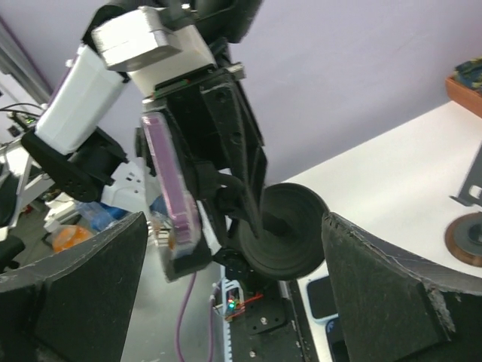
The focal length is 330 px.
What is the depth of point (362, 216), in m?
0.594
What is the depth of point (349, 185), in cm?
67.2
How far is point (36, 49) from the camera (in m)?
0.643
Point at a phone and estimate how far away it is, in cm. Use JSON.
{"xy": [175, 222], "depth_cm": 15.3}
